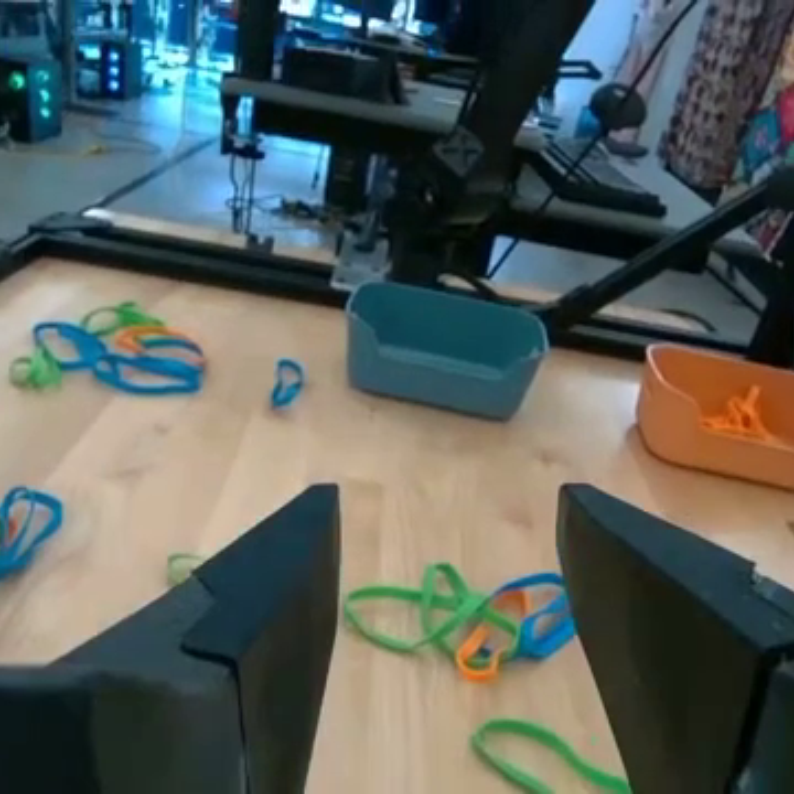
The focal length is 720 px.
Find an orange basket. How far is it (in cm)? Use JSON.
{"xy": [755, 455], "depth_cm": 51.5}
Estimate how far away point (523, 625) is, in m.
0.349
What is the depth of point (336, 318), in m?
0.674
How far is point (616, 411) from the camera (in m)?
0.603
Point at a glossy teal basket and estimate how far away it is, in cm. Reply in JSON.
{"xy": [411, 334], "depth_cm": 61.1}
